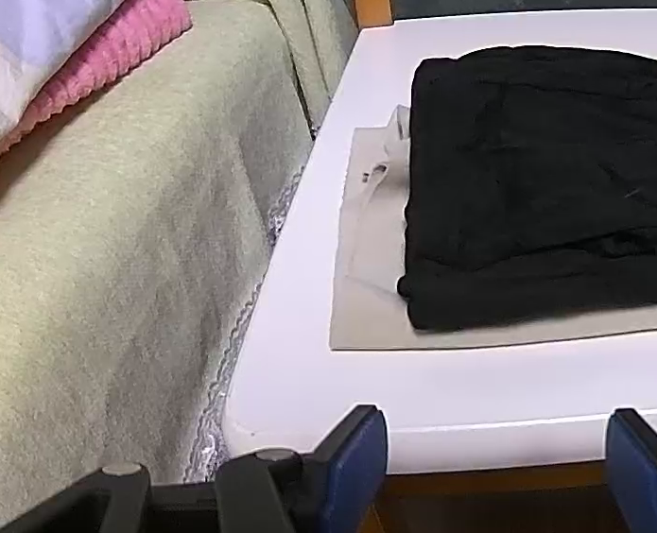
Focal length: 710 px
The range from the camera to the folded beige garment near (594, 323) is 233 mm.
Straight-line distance, the point at (138, 109) to the folded beige garment near (594, 323): 382 mm.
The distance from the camera to the point at (489, 164) comes out to 277 mm.
The range from the camera to the point at (138, 109) is 503 mm.
From where the picture was taken, the point at (285, 370) is about 255 mm away.
